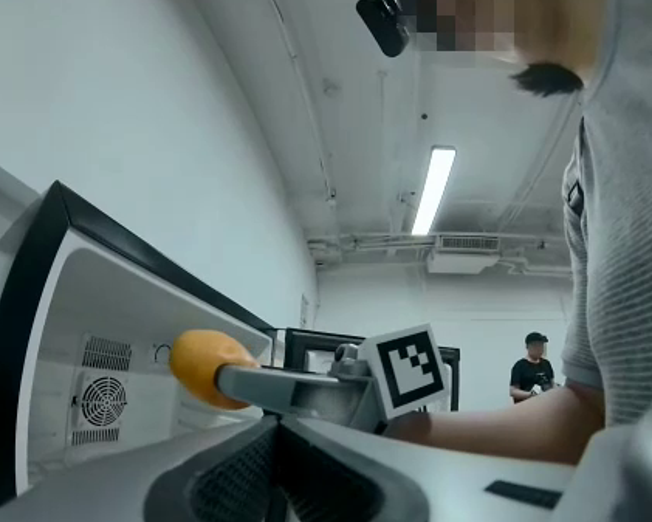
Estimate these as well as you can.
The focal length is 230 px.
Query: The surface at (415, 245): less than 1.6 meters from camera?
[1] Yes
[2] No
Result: 2
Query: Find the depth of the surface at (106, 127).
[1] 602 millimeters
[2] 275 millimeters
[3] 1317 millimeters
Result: 1
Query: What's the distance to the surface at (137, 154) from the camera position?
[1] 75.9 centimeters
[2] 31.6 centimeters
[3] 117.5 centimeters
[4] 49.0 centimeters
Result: 1
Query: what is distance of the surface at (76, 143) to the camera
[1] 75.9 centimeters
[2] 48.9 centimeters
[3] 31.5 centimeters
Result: 2
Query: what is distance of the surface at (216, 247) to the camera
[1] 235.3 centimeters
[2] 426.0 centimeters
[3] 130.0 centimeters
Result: 3
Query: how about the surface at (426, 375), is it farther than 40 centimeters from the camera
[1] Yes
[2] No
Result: 2
